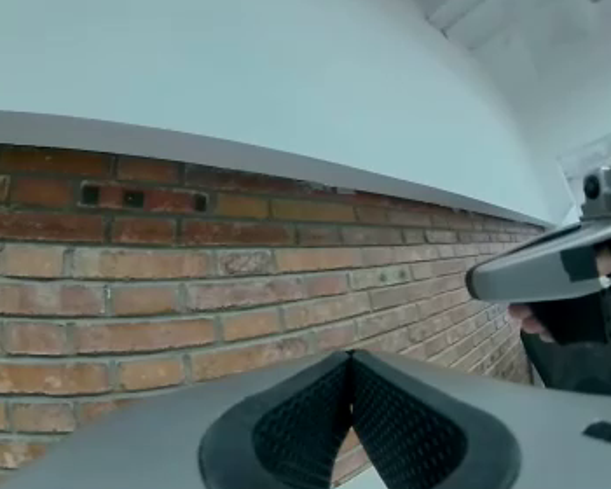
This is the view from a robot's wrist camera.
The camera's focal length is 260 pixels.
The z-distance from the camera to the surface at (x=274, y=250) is 534 mm.
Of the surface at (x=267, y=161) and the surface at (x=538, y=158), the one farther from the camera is the surface at (x=538, y=158).
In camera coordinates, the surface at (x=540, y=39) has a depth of 1544 mm.
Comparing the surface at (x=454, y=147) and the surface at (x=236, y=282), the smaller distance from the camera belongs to the surface at (x=236, y=282).
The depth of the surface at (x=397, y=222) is 750 mm.
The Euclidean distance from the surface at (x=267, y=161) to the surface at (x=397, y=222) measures 454 mm.
